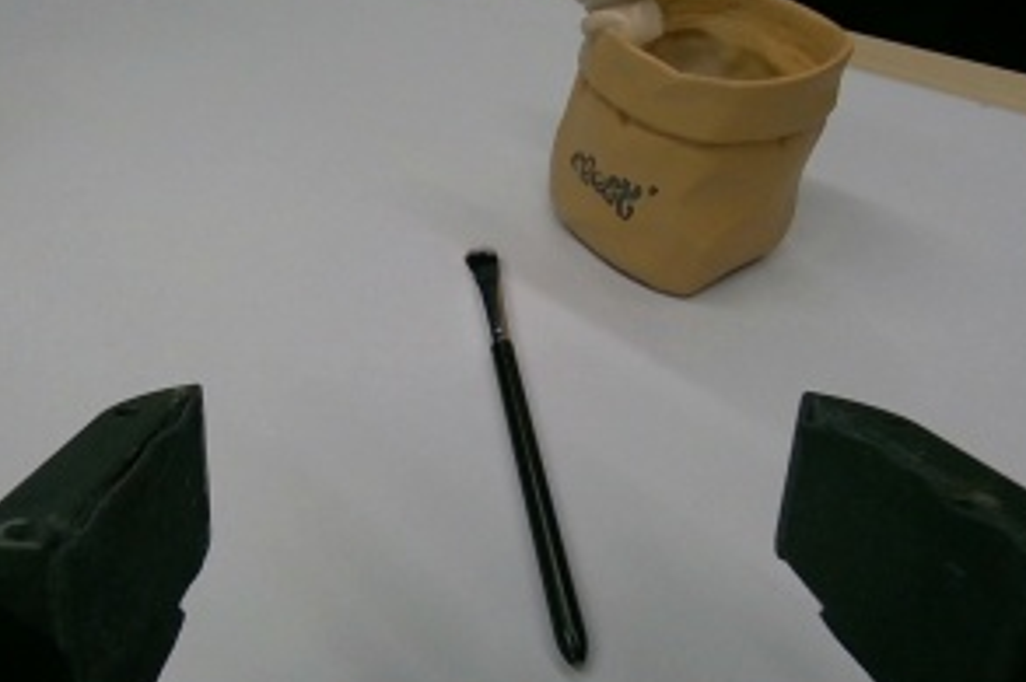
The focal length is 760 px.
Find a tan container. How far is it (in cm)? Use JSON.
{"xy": [695, 113], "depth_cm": 21.3}
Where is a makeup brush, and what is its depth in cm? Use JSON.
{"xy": [484, 264], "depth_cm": 27.1}
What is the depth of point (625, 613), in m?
0.180
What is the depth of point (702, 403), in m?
0.223
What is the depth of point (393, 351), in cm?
24.5
